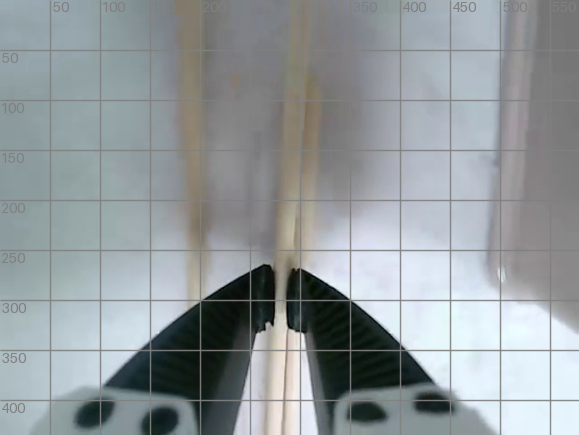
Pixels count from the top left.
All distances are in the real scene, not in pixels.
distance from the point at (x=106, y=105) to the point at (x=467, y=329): 14.9 cm
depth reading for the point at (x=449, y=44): 13.2 cm
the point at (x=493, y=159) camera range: 14.3 cm
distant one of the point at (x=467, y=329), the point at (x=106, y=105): the point at (x=467, y=329)
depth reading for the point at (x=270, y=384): 14.7 cm
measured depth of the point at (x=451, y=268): 15.1 cm
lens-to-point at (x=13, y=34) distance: 11.8 cm
